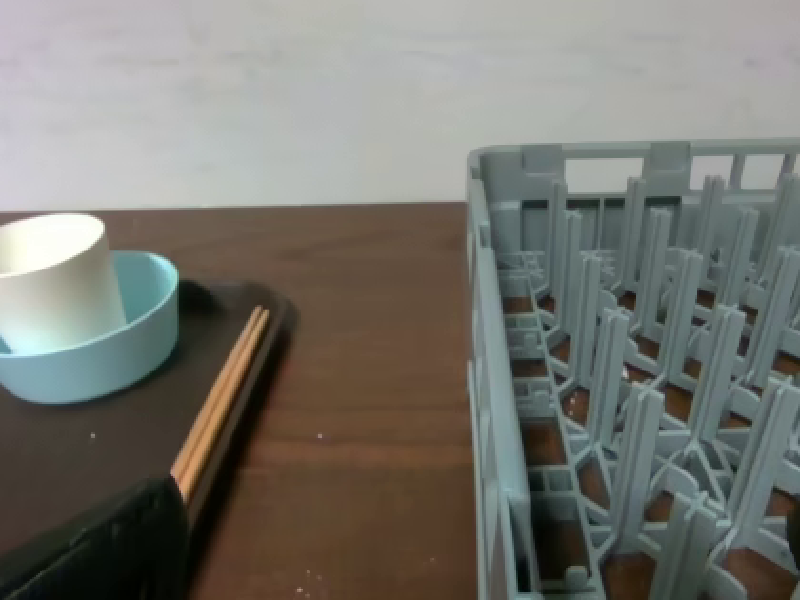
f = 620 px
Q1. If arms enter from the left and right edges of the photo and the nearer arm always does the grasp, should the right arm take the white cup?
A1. no

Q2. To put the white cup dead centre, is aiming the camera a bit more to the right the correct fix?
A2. no

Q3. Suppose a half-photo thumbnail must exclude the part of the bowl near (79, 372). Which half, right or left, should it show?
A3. right

